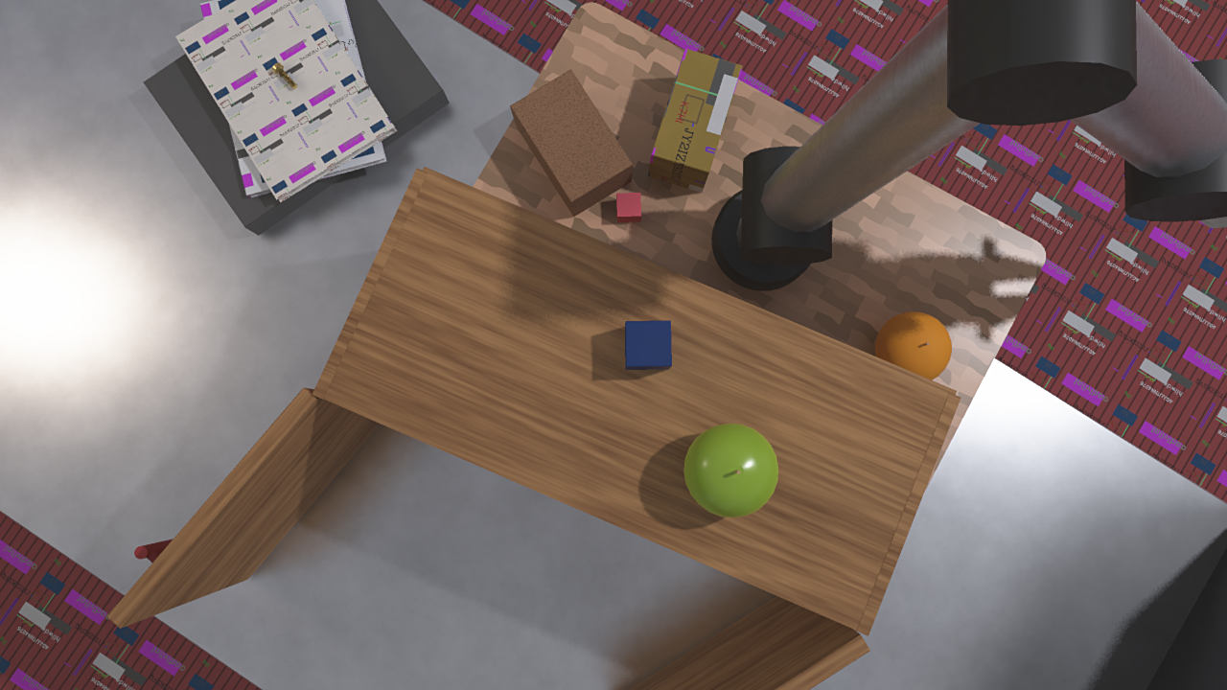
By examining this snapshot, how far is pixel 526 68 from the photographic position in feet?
3.323

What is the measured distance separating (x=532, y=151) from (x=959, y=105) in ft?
1.978

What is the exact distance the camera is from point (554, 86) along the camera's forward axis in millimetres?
944

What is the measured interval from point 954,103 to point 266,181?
2.325ft

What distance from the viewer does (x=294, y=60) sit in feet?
3.115

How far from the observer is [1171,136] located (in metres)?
0.552

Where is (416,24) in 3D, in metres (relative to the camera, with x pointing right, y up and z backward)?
(-0.218, 0.355, -1.018)

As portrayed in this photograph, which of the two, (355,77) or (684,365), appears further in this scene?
(355,77)

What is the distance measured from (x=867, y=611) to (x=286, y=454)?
0.480 metres

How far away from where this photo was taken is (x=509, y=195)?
998mm

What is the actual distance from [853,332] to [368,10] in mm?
620

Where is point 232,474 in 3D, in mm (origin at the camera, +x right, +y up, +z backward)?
(-296, -101, -715)

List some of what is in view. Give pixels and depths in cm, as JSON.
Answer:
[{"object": "box", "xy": [572, 143], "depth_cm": 93.8}]

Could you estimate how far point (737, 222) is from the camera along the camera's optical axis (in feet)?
3.148

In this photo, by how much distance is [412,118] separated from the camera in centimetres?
98.2

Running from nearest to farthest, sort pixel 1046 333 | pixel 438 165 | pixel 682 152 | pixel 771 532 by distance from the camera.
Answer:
pixel 771 532 < pixel 682 152 < pixel 438 165 < pixel 1046 333

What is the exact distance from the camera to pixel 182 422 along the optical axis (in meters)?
0.972
